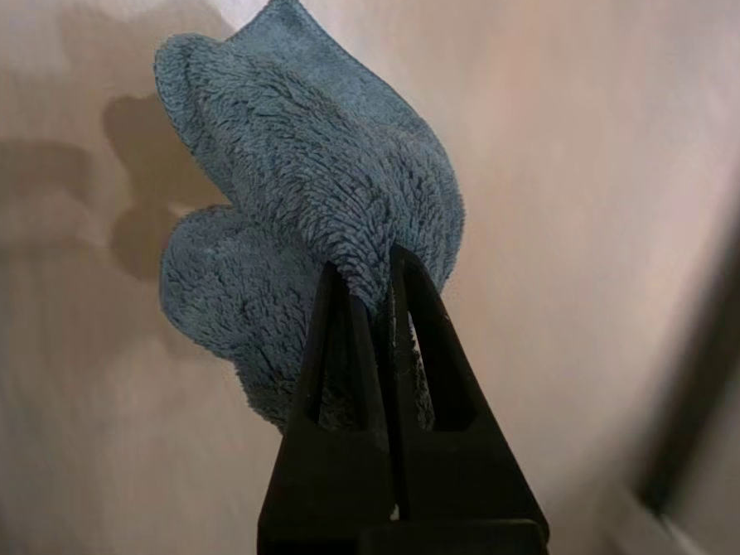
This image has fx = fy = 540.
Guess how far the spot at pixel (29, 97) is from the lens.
26.7cm.
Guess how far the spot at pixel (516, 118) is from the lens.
41.0cm.
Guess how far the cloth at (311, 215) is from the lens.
13.0cm.
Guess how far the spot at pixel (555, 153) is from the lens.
44.1cm.
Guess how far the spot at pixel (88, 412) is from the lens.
35.1cm.
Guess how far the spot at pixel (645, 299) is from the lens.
56.5cm.
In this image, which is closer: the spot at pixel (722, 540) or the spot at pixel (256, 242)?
The spot at pixel (256, 242).
